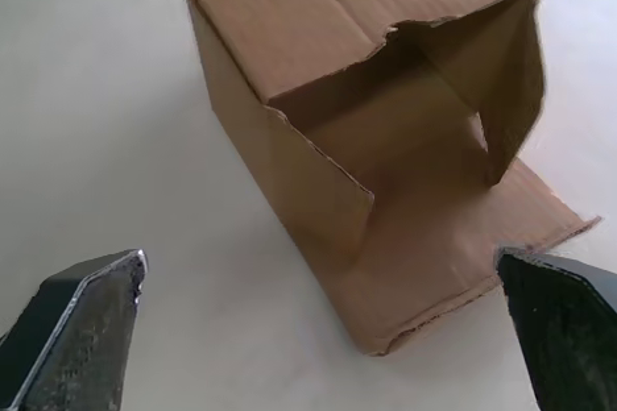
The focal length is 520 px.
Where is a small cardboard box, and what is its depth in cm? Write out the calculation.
Location: (369, 52)
Endpoints: (250, 172), (536, 0)
Size in pixels = sqrt((536 - 250)^2 + (172 - 0)^2) = 334 px
Physical size: about 12.5 cm
Distance = focal length * physical size / size in pixels = 520 * 12.5 / 334 = 19.5 cm
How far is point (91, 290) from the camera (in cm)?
7.6
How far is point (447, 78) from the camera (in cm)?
22.5
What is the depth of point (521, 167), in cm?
21.9
